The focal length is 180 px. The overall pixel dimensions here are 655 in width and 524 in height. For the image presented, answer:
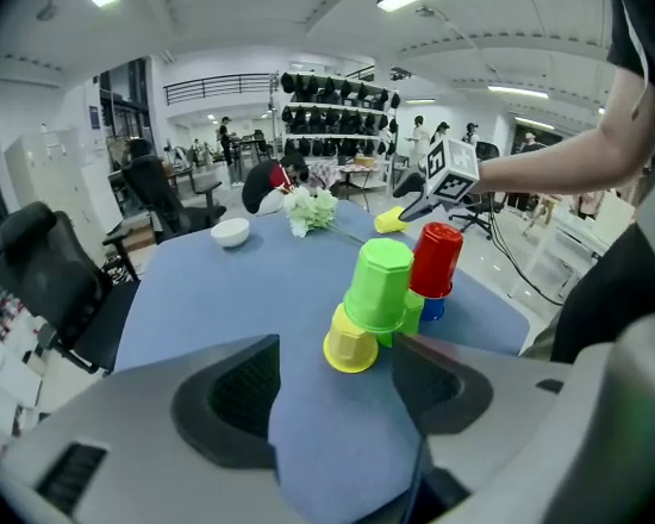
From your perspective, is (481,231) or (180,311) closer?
(180,311)

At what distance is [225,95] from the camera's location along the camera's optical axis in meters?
3.341

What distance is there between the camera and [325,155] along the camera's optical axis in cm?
235.5

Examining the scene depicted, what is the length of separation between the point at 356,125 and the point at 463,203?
9.202ft

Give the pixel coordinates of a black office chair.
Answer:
(50,280)

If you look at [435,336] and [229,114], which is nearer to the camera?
[435,336]

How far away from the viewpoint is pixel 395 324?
0.580 ft

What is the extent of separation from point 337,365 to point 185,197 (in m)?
3.783

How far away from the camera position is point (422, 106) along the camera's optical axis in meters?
3.540

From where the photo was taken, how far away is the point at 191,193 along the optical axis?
2673 millimetres

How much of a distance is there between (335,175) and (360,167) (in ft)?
1.251

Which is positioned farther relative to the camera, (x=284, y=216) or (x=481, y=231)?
(x=481, y=231)

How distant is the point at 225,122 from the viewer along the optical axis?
3.621 m

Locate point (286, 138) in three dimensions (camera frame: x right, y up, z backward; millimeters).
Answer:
(-542, 1575, -1988)

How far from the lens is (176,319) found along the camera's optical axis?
0.878 feet

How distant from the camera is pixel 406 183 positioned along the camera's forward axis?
1.216 ft

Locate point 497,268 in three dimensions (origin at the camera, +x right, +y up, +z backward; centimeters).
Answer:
(176.1, -9.8, -144.5)

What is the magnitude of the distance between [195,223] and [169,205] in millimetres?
227
